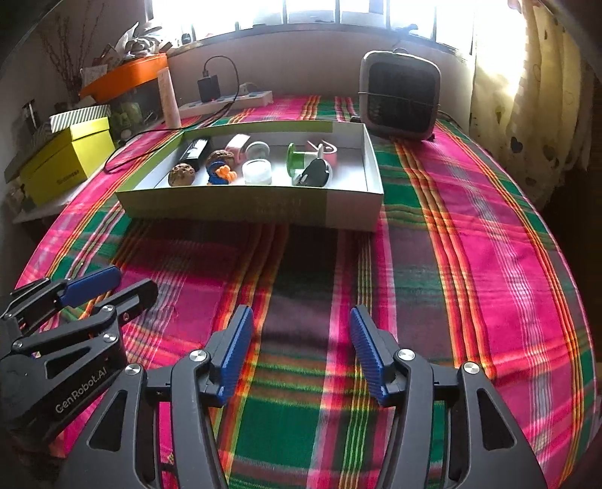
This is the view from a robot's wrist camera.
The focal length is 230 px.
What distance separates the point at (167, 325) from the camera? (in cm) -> 12.3
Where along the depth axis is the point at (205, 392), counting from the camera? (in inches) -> 2.4
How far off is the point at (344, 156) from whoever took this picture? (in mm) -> 240
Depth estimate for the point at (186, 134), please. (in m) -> 0.260
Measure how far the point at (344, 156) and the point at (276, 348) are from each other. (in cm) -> 21.1
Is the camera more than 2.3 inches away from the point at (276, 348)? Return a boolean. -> True
